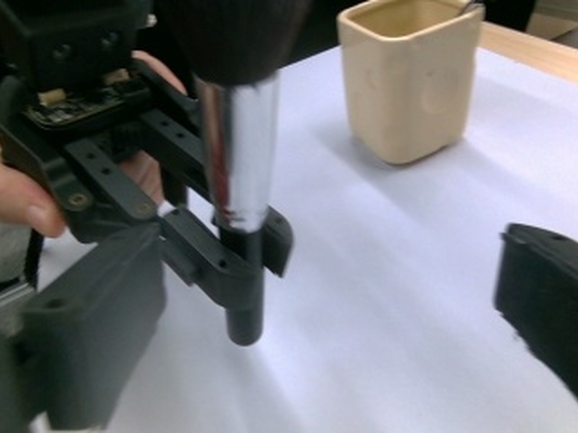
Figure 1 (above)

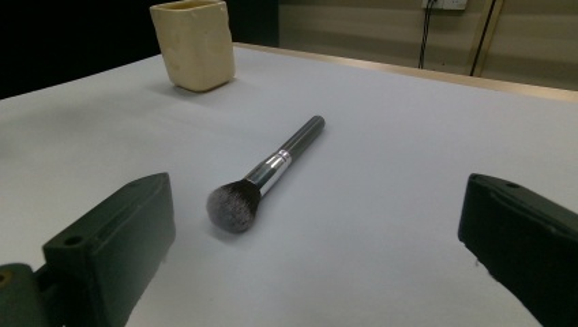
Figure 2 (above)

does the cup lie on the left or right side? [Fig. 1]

right

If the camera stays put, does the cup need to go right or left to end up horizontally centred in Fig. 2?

right

